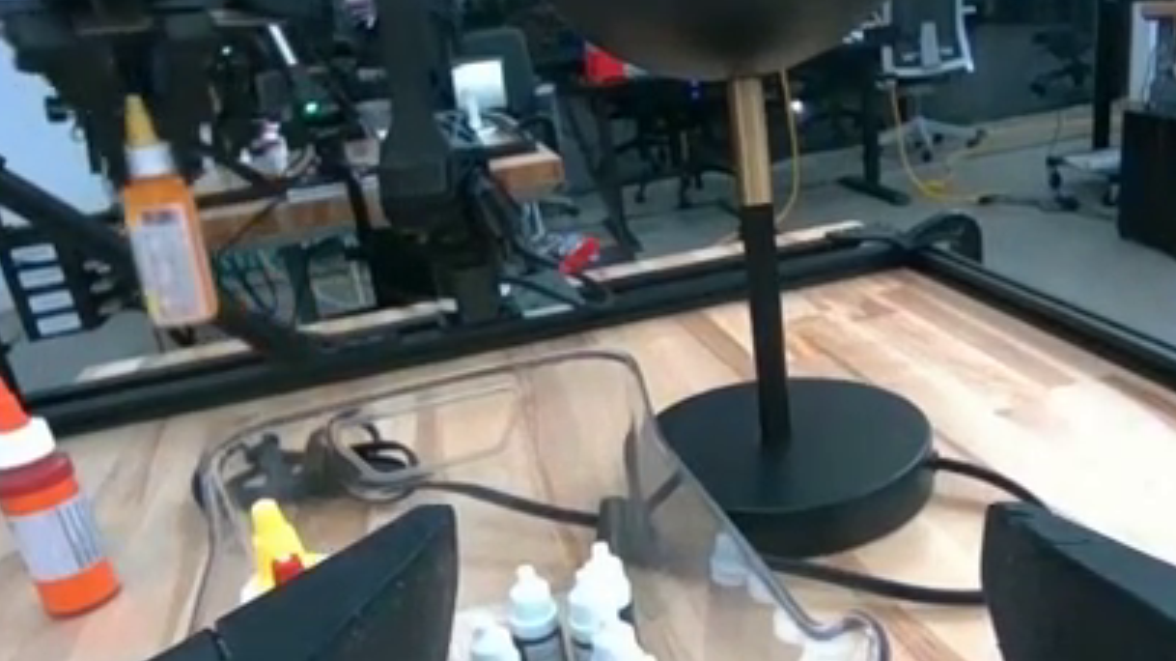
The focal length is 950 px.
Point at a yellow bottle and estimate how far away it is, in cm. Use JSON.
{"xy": [157, 198], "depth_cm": 46.3}
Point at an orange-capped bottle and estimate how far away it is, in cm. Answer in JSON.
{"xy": [42, 502], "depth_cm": 43.9}
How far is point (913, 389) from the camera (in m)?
0.576
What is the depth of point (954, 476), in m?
0.474
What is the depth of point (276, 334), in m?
0.714
